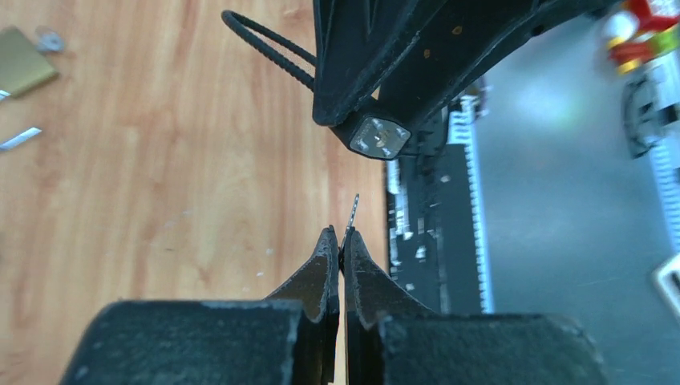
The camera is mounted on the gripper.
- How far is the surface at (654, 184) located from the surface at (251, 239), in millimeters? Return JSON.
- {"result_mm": 621}
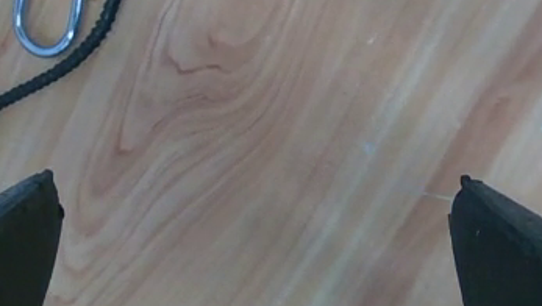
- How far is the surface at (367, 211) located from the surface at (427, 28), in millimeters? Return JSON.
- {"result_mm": 64}
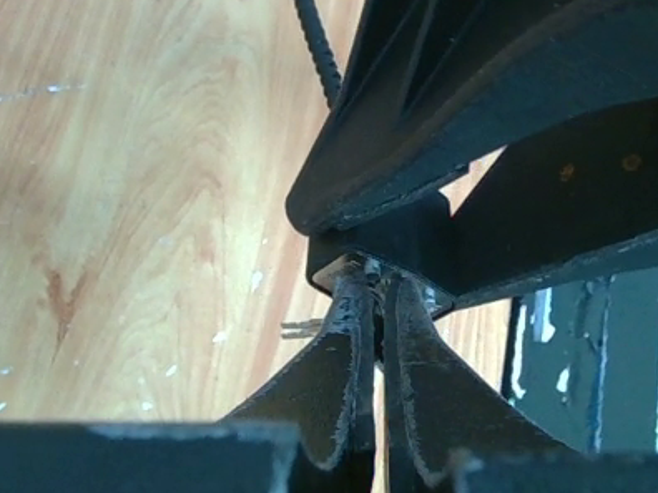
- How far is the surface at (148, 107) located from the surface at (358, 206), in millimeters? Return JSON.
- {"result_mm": 154}
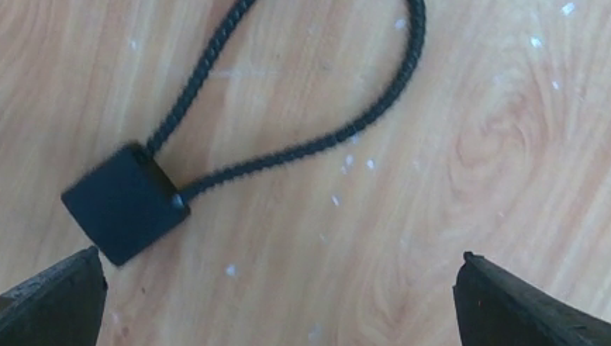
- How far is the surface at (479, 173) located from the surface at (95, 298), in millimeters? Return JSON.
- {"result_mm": 137}
